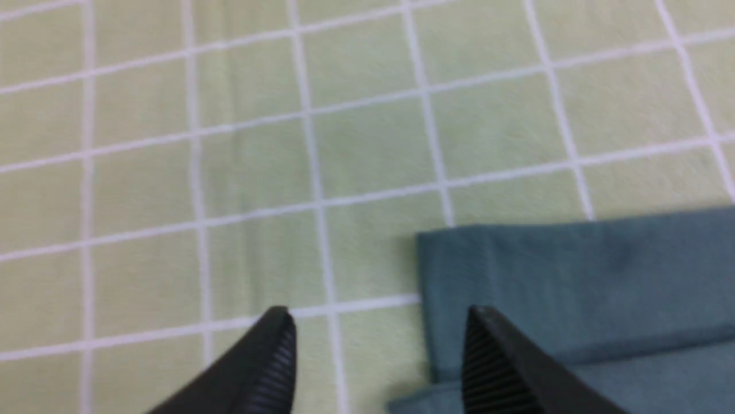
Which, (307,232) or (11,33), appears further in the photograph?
(11,33)

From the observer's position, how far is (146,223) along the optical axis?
0.666 ft

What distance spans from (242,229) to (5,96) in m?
0.132

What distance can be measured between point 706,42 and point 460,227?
0.116 m

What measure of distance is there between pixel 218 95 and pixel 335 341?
4.39 inches

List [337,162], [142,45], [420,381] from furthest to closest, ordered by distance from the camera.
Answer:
[142,45]
[337,162]
[420,381]

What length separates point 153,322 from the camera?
192 millimetres

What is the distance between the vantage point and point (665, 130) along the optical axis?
0.611 ft

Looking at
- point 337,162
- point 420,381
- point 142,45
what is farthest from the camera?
point 142,45

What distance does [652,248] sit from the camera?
181 mm

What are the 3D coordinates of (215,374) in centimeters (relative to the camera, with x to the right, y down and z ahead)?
(-2.5, 2.6, 8.4)

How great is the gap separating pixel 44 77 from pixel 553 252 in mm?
227

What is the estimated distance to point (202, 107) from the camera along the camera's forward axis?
0.213 meters

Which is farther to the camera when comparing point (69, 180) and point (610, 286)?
point (69, 180)

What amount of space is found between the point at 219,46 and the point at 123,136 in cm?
5.5

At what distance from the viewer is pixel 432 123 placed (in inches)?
7.80

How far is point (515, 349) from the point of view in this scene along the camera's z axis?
0.093m

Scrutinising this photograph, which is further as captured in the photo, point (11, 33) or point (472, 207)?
point (11, 33)

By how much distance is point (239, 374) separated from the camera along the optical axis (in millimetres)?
84

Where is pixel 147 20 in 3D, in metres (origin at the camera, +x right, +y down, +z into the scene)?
(-0.099, -0.086, 0.232)

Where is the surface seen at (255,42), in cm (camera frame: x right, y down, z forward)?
(-4.9, -7.3, 22.2)

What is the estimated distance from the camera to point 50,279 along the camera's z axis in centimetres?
20.3

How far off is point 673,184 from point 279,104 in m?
0.149
